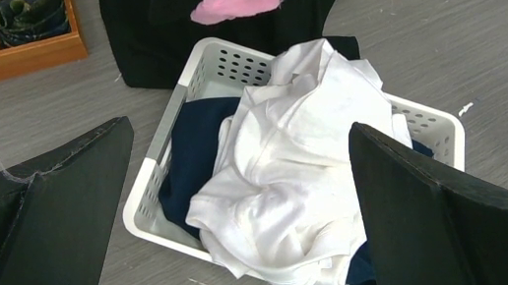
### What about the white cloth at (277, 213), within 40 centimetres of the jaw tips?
yes

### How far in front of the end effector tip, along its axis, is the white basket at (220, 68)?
22.1 centimetres

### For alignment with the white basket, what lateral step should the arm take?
2.8 centimetres to the left

